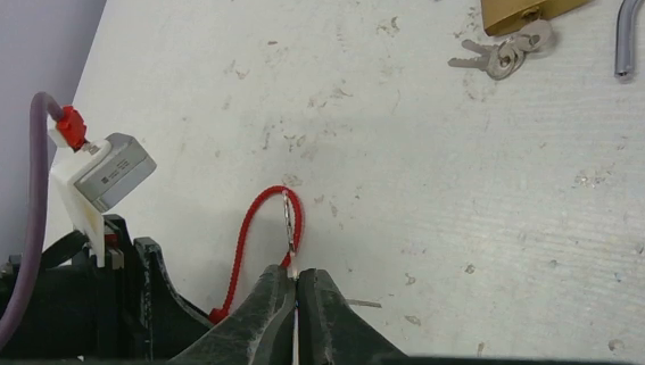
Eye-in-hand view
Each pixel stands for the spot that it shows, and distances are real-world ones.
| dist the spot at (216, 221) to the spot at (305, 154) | 105 mm |
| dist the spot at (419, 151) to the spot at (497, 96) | 57 mm |
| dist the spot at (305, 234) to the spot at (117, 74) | 408 mm |
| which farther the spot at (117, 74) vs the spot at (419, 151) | the spot at (117, 74) |
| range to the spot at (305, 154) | 382 mm |
